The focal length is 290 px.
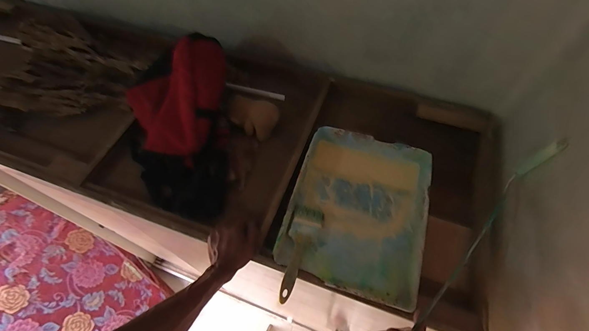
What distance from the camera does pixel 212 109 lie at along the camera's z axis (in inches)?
26.48

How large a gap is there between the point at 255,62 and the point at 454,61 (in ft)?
1.67

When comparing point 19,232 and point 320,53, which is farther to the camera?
point 19,232

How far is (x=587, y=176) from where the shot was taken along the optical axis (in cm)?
47.1

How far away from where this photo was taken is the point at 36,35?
0.78 metres

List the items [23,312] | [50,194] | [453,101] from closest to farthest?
[453,101] → [50,194] → [23,312]

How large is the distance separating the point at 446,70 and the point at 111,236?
2.04m

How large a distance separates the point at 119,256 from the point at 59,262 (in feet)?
1.24

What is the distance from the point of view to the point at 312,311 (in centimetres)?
217.3

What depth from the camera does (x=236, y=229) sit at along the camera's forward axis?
0.59 meters

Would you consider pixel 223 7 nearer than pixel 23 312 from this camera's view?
Yes

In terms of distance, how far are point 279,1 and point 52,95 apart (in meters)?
0.66

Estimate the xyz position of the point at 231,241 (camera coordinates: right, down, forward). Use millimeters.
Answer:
(-121, 146, 559)

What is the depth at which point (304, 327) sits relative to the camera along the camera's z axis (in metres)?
2.15

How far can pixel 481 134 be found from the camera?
0.74 metres

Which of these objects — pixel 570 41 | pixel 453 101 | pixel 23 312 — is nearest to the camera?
pixel 570 41

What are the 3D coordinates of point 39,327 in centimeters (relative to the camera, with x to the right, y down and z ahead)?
(-169.5, 107.9, 195.0)

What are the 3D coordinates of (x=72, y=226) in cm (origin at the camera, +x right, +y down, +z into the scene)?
(-155.6, 42.8, 205.2)

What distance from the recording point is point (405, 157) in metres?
0.69

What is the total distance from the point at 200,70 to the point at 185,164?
211mm

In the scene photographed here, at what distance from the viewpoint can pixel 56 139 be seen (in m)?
0.81

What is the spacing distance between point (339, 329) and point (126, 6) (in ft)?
5.04

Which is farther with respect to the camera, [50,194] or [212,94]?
[50,194]
